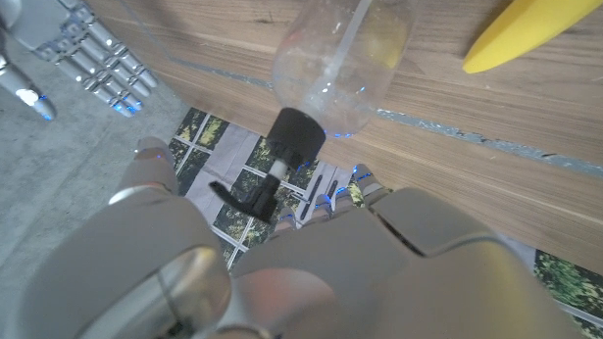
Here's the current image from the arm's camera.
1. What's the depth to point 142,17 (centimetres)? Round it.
46cm
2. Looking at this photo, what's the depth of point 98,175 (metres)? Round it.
0.69m
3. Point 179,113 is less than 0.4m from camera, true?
No
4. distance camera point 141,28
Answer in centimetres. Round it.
51cm
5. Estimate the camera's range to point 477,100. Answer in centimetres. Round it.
24cm
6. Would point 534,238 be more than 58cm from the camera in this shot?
No
